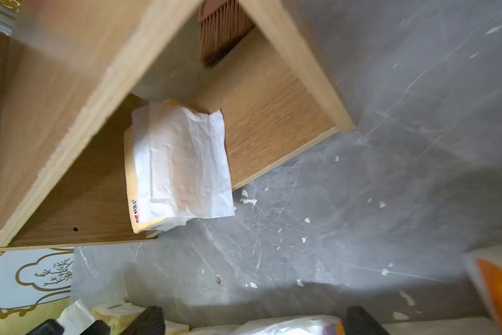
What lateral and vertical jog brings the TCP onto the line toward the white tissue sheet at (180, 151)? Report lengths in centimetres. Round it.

left: 8, up: 2

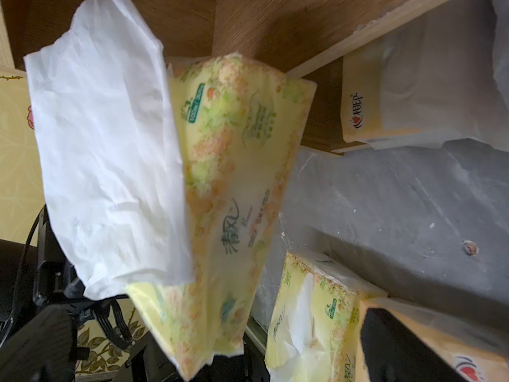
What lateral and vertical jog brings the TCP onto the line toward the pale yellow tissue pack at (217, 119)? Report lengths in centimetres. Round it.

right: 0, up: 5

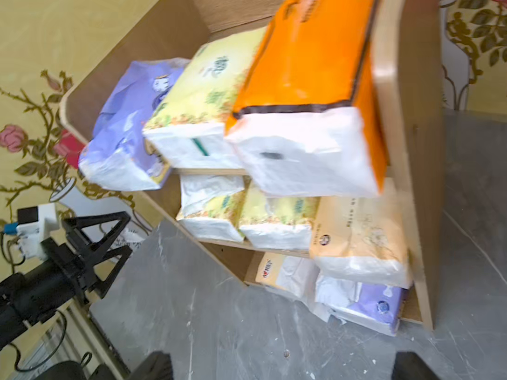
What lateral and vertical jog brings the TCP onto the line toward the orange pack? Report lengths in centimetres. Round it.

right: 2, up: 6

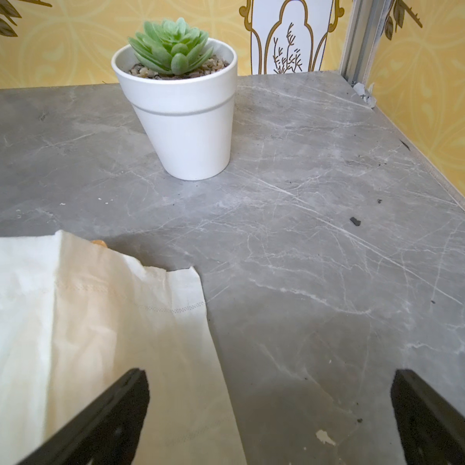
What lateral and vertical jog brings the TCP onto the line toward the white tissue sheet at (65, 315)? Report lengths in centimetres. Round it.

left: 8, up: 1

